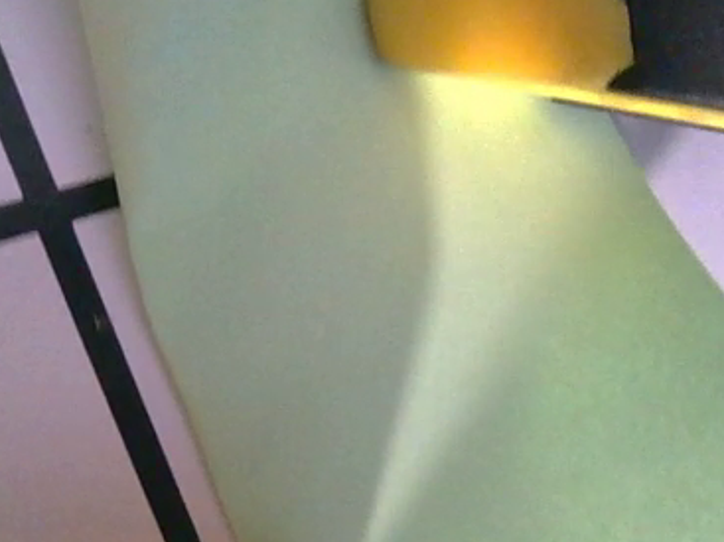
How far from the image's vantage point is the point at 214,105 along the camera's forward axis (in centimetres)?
9.9

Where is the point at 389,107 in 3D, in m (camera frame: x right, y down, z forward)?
(0.004, -0.024, 0.117)

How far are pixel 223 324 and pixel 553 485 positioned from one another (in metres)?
0.063

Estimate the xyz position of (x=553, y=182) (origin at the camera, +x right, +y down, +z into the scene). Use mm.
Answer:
(32, -15, 137)

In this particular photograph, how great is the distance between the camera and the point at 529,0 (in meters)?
0.095

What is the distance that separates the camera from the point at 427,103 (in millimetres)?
122

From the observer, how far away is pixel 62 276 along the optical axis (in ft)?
0.275

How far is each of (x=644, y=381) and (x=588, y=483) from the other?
0.024 metres

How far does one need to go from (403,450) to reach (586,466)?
0.041 meters

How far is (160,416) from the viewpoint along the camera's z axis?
87 millimetres

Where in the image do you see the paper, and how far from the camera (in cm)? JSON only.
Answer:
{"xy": [472, 345], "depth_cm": 11.8}

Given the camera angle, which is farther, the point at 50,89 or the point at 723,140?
the point at 723,140

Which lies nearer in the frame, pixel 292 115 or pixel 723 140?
pixel 292 115

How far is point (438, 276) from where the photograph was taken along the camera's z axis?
0.385 feet

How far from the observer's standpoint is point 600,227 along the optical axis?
0.468ft

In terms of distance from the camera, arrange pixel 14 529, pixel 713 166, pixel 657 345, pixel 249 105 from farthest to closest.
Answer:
1. pixel 713 166
2. pixel 657 345
3. pixel 249 105
4. pixel 14 529

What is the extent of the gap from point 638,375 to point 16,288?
0.108 metres

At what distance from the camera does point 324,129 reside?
109mm
